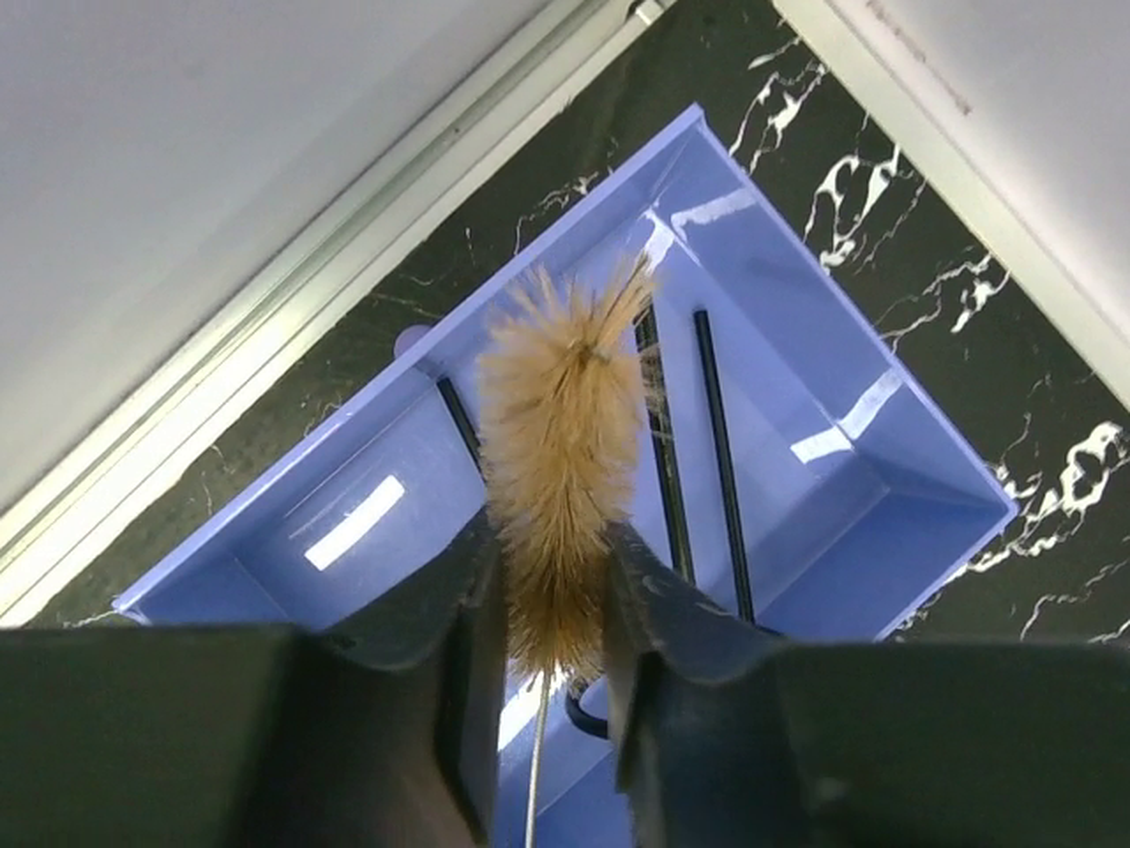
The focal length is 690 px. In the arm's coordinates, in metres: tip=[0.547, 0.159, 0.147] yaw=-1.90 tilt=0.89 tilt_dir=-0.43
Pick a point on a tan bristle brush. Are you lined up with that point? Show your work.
Tan bristle brush: pixel (562, 389)
Spot straight below the gripper: (558, 519)
Error right in the image ~ -0.005 m
Error up in the image ~ 0.024 m
Image right, in the arm's axes = (cos(yaw), sin(yaw)) = (cos(-1.90), sin(-1.90)) = (-0.323, -0.946)
Image up, in the arm's axes = (-sin(yaw), cos(yaw)) = (0.946, -0.323)
Move = error right * image right + error up * image up = -0.005 * (-0.323, -0.946) + 0.024 * (0.946, -0.323) = (0.024, -0.003) m
Target = tip + move = (0.547, 0.159) + (0.024, -0.003) = (0.571, 0.156) m
Distance to move = sqrt(0.024**2 + (-0.003)**2) = 0.024 m
Lined up (within 0.02 m)? 0.024 >= 0.02, so no
